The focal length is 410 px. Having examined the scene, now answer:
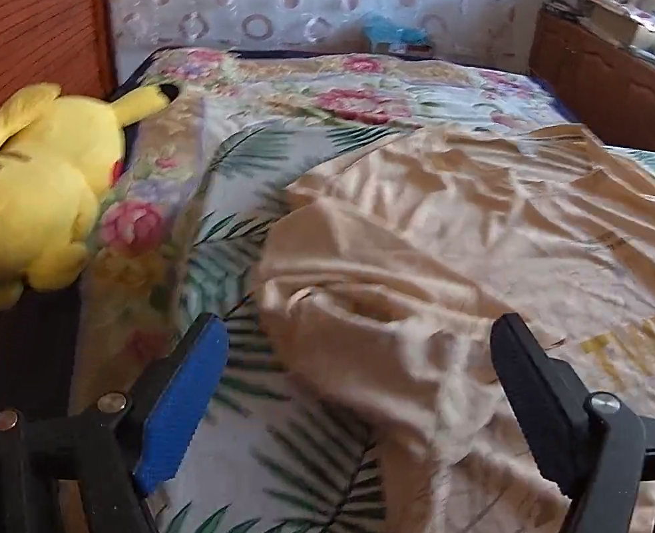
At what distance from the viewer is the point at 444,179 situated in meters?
0.333

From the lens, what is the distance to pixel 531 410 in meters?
0.084

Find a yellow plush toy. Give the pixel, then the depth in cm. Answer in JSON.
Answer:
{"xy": [29, 188], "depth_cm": 39.9}

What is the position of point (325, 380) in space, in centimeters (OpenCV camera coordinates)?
(-0.2, 5.9, 20.9)

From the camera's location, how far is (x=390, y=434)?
0.612ft

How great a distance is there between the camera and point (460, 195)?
322 mm

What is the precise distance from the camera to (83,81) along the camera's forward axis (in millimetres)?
856

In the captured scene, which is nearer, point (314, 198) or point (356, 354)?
point (356, 354)

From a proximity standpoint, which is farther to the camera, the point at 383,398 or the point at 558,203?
the point at 558,203

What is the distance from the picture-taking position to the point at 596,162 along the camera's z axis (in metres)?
0.387

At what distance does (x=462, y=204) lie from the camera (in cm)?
31.5

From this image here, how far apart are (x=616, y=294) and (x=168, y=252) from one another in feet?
1.829

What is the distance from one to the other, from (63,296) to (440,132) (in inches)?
20.90

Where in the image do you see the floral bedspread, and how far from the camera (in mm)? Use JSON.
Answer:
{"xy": [302, 102], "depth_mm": 1063}

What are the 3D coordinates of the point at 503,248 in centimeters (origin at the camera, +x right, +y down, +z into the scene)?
(13.0, -1.1, 28.6)

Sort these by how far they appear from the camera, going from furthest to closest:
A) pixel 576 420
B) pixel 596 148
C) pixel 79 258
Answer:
pixel 79 258, pixel 596 148, pixel 576 420

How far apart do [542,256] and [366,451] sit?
0.198 m

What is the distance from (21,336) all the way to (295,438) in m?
0.492

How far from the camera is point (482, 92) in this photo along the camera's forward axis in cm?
124.1
